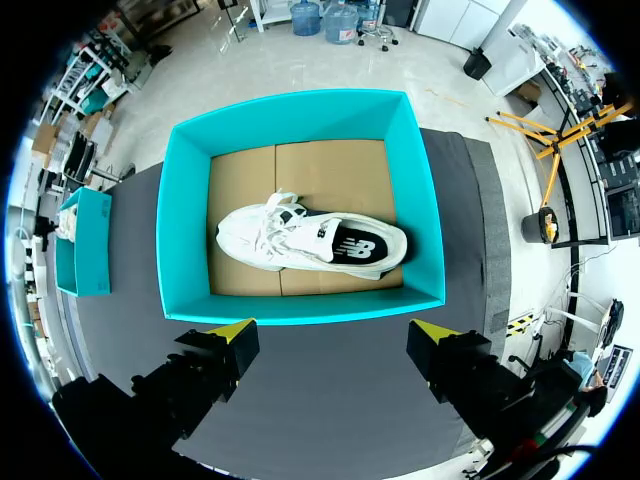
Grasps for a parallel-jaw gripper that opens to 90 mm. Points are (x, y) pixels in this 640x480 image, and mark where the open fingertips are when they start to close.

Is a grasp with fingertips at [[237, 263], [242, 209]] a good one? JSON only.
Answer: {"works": false, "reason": "slips"}

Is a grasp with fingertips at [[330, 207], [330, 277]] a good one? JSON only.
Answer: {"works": true}

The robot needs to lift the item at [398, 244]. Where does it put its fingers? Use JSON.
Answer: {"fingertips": [[320, 275], [326, 207]]}

